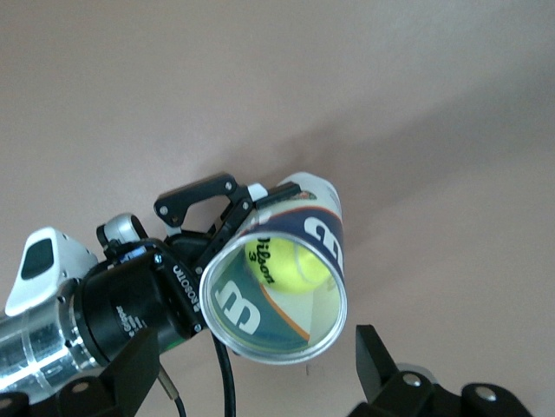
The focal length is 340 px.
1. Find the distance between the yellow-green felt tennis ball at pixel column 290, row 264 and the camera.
roughly 0.228 metres
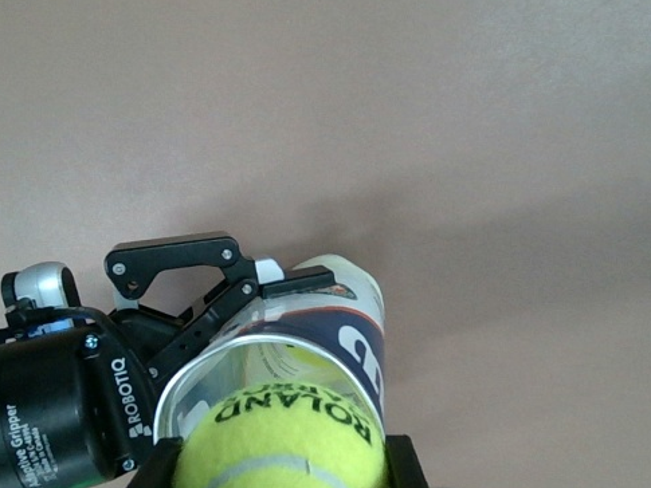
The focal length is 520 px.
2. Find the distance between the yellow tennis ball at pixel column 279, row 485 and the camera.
roughly 0.121 metres
